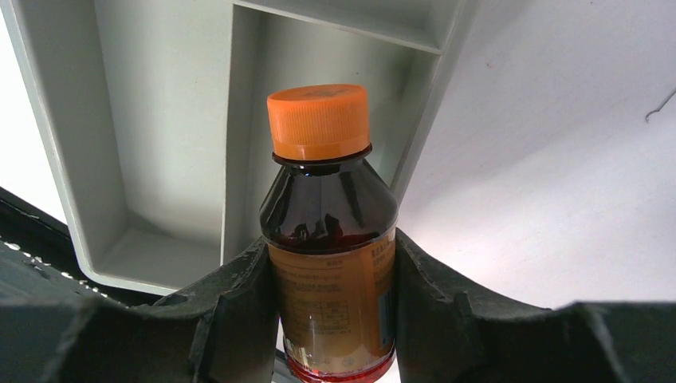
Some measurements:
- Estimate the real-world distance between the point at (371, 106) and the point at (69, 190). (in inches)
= 5.3
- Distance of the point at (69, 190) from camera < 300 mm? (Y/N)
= Y
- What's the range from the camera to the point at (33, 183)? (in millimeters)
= 188
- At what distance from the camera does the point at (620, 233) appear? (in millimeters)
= 185
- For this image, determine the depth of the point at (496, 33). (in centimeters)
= 13.3
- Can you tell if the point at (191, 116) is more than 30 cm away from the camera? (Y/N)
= N
